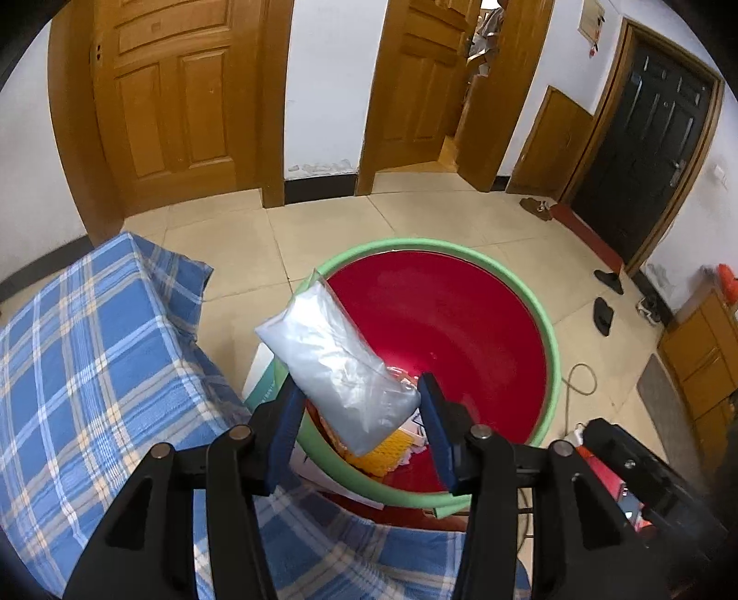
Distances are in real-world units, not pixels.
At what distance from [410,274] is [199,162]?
127.7cm

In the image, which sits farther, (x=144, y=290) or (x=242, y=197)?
(x=242, y=197)

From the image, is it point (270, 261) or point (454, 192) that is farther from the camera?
point (454, 192)

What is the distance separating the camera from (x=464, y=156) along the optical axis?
1687 millimetres

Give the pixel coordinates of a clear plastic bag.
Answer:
(331, 364)

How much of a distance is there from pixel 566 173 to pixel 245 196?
2378mm

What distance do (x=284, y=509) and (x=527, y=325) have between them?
0.258 metres

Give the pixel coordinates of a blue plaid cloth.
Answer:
(92, 369)

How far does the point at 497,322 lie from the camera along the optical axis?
0.288m

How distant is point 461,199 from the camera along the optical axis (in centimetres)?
151.7

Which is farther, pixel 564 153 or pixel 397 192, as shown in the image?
pixel 564 153

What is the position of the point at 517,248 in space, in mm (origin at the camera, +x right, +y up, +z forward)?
(783, 299, 1297)

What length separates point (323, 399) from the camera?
105mm

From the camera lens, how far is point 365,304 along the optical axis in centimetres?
31.4

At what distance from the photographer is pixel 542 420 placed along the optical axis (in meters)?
0.188

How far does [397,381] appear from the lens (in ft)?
0.372

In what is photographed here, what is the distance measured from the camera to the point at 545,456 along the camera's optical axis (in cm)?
6.5

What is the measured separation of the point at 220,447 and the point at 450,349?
1.123ft

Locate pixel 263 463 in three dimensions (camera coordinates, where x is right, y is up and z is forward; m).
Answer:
(-0.028, -0.043, 0.066)
